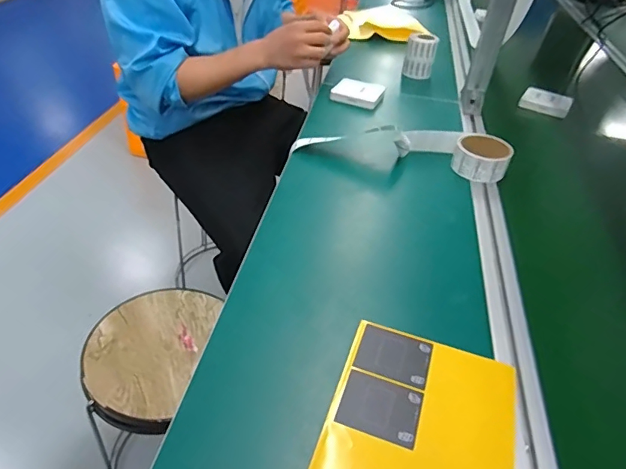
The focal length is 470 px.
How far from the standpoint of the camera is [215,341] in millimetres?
485

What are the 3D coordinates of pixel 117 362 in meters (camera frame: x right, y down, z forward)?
(-0.333, 0.218, 0.775)

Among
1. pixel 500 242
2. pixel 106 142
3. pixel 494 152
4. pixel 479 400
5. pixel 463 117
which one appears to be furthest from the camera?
pixel 106 142

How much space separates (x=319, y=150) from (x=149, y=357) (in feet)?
1.508

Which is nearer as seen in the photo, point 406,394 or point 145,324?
point 406,394

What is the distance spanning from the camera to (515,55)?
225.5cm

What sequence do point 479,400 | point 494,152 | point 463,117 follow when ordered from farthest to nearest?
point 463,117 → point 494,152 → point 479,400

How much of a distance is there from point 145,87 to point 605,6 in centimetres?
178.1

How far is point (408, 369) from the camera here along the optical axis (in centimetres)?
47.7

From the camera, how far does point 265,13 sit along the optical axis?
1133 mm

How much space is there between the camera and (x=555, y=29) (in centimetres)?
211.5

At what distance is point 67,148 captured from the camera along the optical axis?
7.019 ft

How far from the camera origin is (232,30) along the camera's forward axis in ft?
3.385

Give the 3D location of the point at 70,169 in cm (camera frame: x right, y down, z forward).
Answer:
(-103.3, -27.4, 197.3)

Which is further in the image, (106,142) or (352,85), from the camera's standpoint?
(106,142)

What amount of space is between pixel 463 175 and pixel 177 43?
59.3 centimetres

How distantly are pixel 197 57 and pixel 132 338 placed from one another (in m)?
0.565

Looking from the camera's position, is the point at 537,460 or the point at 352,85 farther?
the point at 352,85

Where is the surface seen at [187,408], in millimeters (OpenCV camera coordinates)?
(-115, 161, 420)

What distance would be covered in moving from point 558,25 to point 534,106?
1355mm

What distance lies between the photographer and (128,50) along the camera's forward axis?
3.086ft

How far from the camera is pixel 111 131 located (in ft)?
6.845

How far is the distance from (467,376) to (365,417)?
0.389 feet
